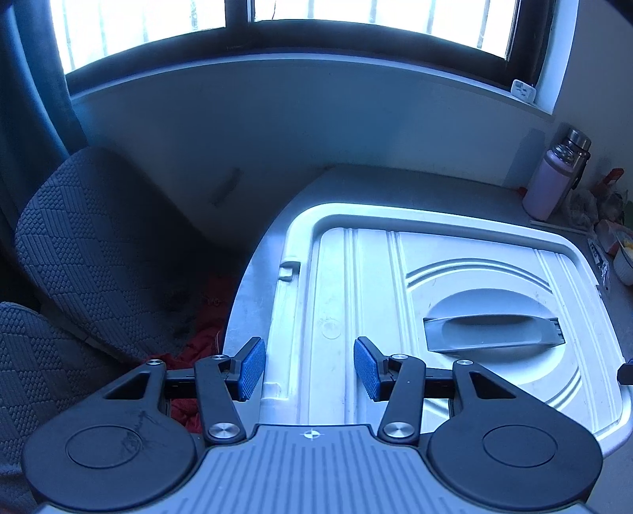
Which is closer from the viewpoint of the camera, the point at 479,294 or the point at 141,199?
the point at 479,294

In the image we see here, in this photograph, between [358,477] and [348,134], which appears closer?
[358,477]

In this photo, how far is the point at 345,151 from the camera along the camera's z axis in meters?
0.597

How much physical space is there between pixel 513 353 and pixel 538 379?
0.027 metres

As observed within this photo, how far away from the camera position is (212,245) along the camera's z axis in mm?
839

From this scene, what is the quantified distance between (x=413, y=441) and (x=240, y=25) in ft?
2.341

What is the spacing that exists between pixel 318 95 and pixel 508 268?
478mm

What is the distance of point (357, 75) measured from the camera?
0.466 meters

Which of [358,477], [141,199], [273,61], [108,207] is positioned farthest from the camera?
[141,199]

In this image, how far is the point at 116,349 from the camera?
19.22 inches

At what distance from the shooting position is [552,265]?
0.705 ft

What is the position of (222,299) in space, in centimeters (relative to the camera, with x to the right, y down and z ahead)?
(-22.5, 6.3, 68.8)

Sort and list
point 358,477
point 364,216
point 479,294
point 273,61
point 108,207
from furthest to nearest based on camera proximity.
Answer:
1. point 108,207
2. point 273,61
3. point 364,216
4. point 479,294
5. point 358,477

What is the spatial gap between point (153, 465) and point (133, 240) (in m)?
0.674

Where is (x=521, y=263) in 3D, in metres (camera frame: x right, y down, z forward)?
(0.175, -0.008, 0.210)

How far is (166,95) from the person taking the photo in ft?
1.586

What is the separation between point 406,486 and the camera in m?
0.044

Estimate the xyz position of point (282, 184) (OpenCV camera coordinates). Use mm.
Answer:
(-78, -206, 674)

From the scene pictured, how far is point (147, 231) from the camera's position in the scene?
2.078ft

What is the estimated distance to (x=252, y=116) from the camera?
1.765ft

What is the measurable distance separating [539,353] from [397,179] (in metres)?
0.509

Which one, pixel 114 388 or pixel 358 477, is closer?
pixel 358 477

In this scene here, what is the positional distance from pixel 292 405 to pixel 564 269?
27.4 centimetres
